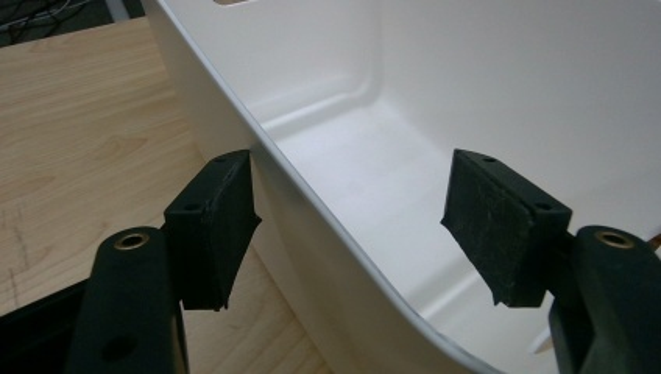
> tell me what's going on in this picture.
a robot gripper with two dark fingers is held over the edge of a white plastic container on a light wood-look surface.
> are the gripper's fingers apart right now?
yes, there's a clear gap between the two fingers.
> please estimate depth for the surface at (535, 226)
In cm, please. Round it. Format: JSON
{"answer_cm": 7}
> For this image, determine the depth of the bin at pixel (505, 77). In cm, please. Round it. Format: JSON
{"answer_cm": 24}
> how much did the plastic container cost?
i can't tell its price from a photo.
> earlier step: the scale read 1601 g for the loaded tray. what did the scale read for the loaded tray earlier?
1601 g
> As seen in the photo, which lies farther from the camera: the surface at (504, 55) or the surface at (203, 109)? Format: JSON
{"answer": "surface at (504, 55)"}
